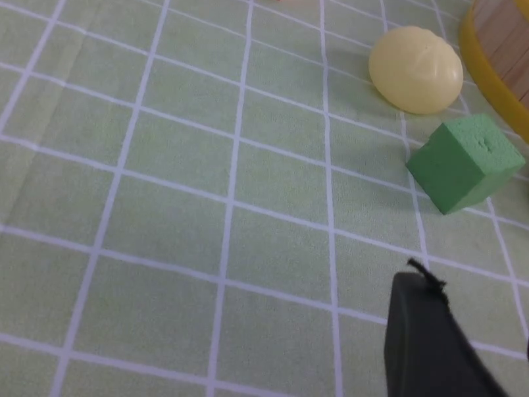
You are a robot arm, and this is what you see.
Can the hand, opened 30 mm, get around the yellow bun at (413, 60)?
No
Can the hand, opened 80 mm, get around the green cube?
Yes
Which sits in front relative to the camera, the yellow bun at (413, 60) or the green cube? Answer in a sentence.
When the yellow bun at (413, 60) and the green cube are compared by distance to the camera, the closer is the green cube.
